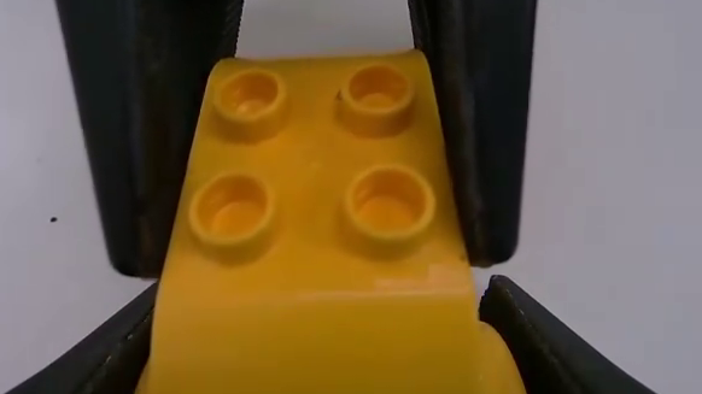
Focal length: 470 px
Q1. What translation of the gripper, in its own frame, lands the fingertips on the yellow block, in m?
A1. Left by 0.001 m, then up by 0.035 m, then back by 0.032 m.

